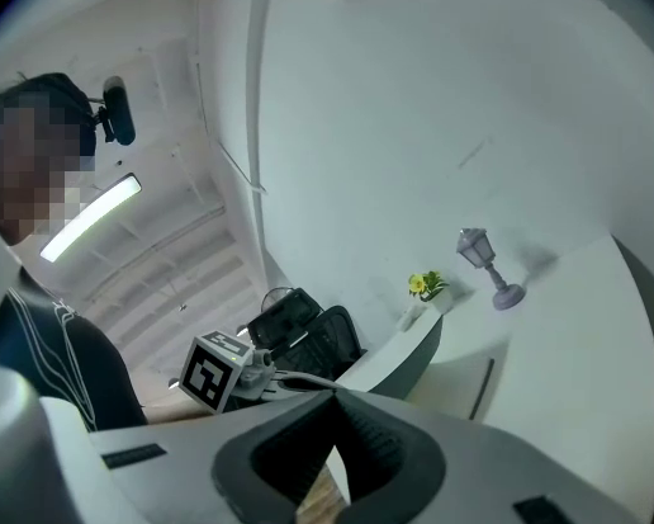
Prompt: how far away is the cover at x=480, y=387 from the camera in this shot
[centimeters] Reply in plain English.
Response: Around 17.9 cm.

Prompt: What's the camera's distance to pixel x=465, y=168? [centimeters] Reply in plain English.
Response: The camera is 37.5 cm from pixel x=465, y=168.

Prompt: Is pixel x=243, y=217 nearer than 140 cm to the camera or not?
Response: no

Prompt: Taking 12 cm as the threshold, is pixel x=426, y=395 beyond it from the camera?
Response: yes

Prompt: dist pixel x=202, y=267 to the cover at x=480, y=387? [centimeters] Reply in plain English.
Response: I get 468.6 cm.

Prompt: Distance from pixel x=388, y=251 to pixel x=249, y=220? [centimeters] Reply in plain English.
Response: The distance is about 190.3 cm.

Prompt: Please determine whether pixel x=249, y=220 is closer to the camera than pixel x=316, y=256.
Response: no

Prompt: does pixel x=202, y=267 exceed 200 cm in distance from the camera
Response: yes

